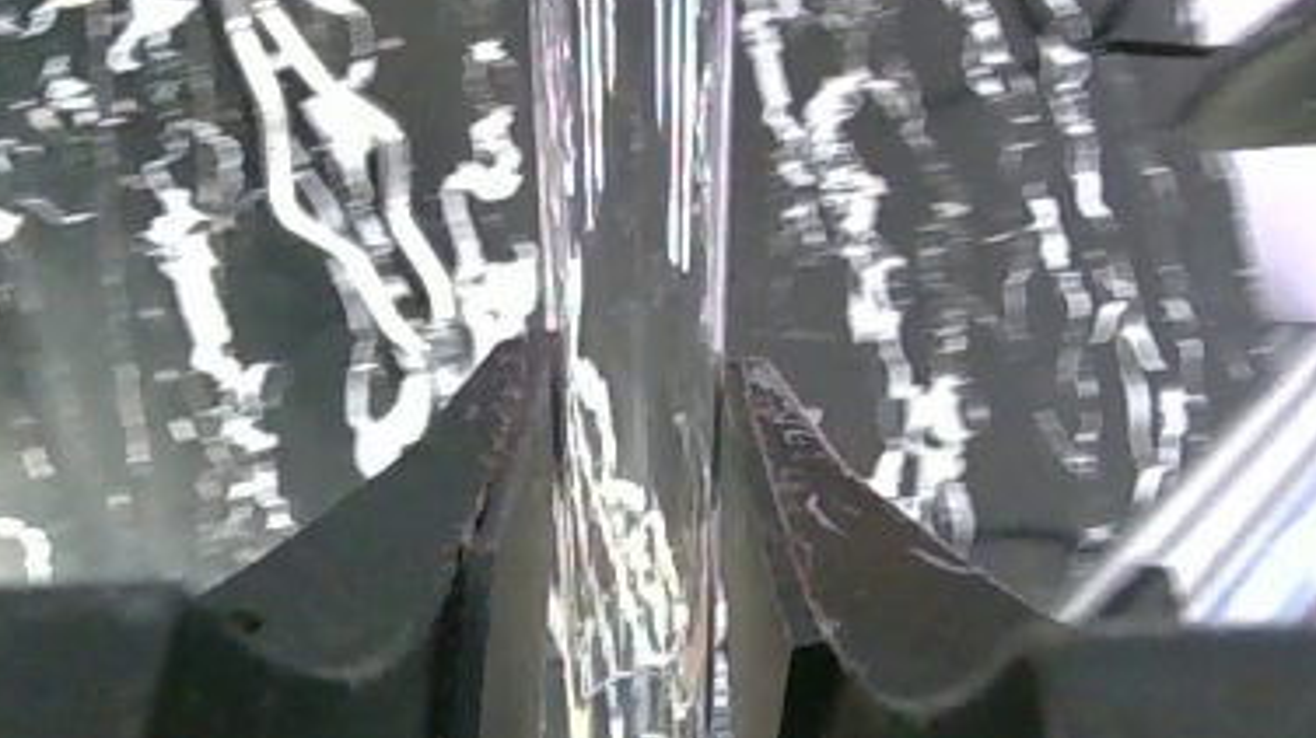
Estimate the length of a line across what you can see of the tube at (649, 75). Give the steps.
Real size ≈ 1.8 cm
Opposite edges: (533, 75), (729, 75)
Size in the image = 729 - 533 = 196 px
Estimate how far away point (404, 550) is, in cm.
9.0
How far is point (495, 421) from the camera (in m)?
0.12
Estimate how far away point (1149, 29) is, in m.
0.57
